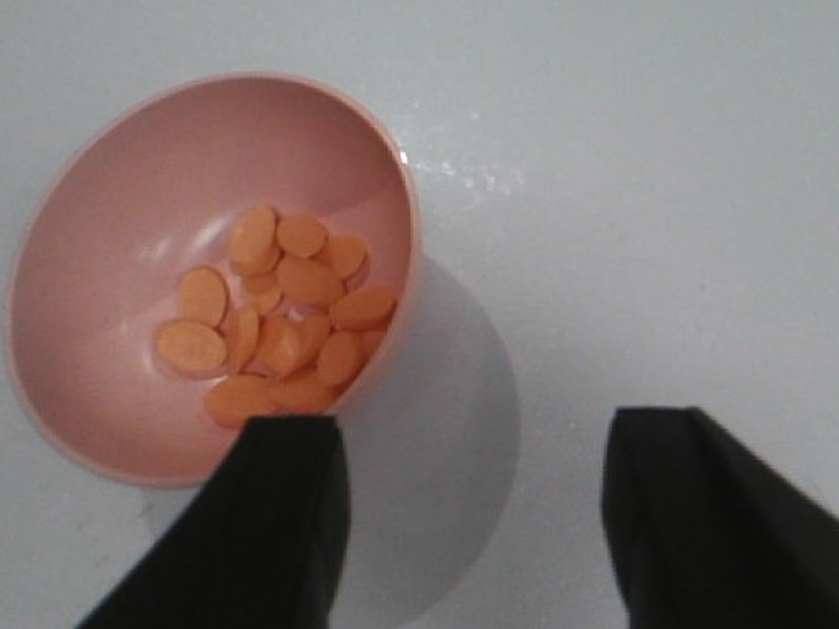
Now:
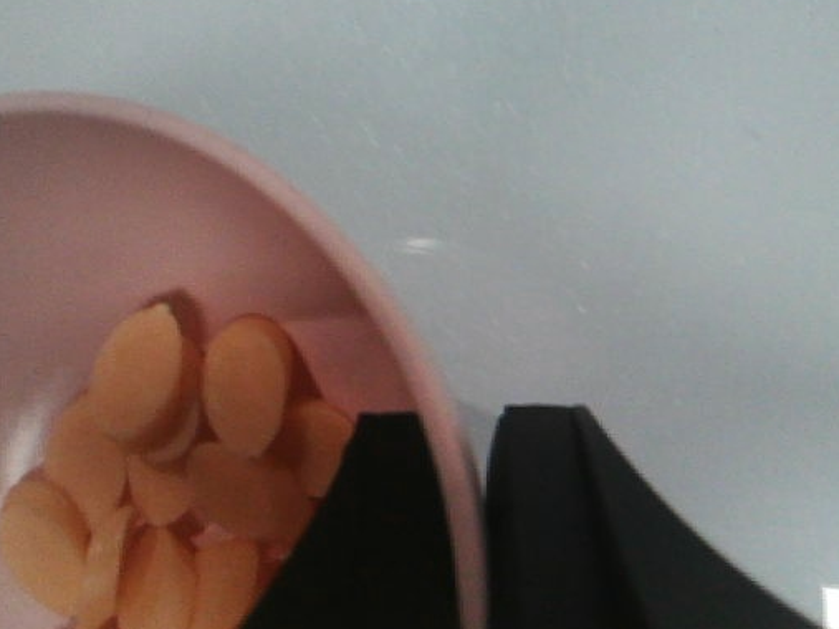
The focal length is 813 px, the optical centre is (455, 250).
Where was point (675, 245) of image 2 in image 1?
[507, 113]
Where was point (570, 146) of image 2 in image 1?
[455, 69]
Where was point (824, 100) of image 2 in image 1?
[582, 46]
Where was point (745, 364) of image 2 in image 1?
[538, 167]
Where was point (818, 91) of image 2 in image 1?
[579, 43]
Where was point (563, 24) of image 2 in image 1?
[456, 14]
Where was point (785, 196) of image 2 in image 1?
[562, 89]
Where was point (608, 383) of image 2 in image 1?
[467, 180]
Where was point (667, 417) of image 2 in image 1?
[497, 195]
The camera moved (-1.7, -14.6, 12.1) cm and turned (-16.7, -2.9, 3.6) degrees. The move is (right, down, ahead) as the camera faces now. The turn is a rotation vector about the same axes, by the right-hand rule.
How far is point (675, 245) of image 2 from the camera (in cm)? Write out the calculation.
Match in image 1: (507, 113)
Lens distortion: small
With the camera's turn undone = (507, 113) rotated by (16.7, 2.9, -3.6) degrees = (538, -157)
Disparity in y = -157 − 245 = -402 px
Pixels from centre = -157 − 250 = -407 px
Depth = (focal length × move down − pixels from centre × move ahead) ÷ disparity = (813 × (-14.6) − (-407) × 12.1) ÷ (-402) = (-11869.8 − (-4924.7)) ÷ (-402) = -6945.1 ÷ (-402) = 17.3 cm
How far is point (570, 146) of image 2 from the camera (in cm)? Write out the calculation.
Match in image 1: (455, 69)
Lens distortion: small
With the camera's turn undone = (455, 69) rotated by (16.7, 2.9, -3.6) degrees = (478, -207)
Disparity in y = -207 − 146 = -353 px
Pixels from centre = -207 − 250 = -457 px
Depth = (focal length × move down − pixels from centre × move ahead) ÷ disparity = (813 × (-14.6) − (-457) × 12.1) ÷ (-353) = (-11869.8 − (-5529.7)) ÷ (-353) = -6340.1 ÷ (-353) = 18.0 cm
